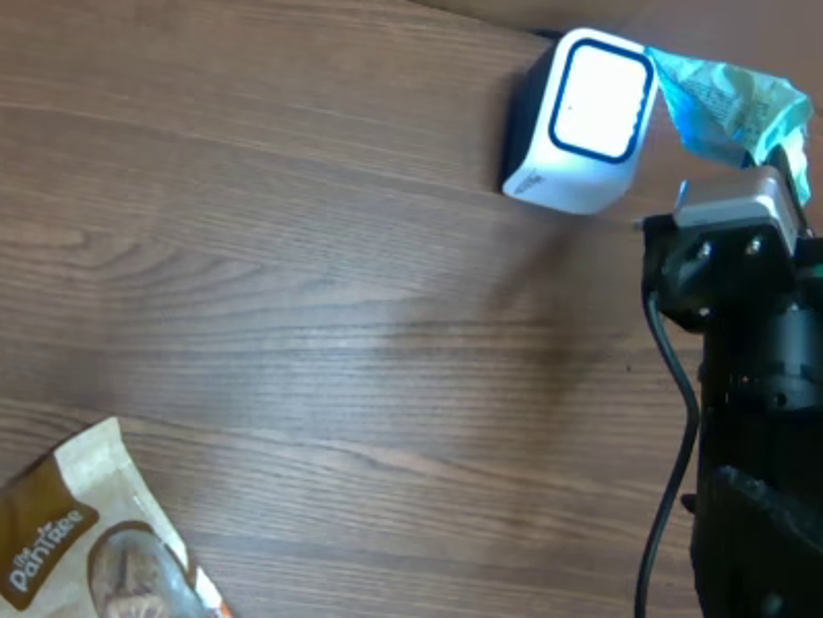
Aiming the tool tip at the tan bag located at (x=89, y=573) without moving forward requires 14.7 cm to the left and 27.0 cm down.
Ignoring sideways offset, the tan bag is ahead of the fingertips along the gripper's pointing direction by 21.0 cm.
